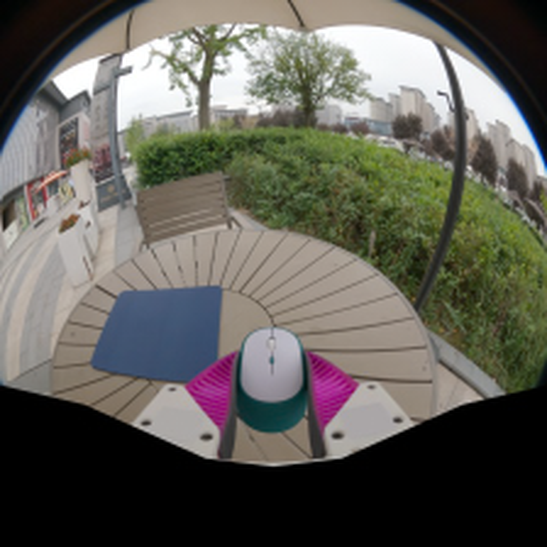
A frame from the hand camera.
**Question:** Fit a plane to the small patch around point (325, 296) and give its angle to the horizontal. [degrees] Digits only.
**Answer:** 0

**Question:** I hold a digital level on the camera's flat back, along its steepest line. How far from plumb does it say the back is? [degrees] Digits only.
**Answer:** 37

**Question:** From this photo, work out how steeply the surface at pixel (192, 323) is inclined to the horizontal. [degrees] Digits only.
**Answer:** 0

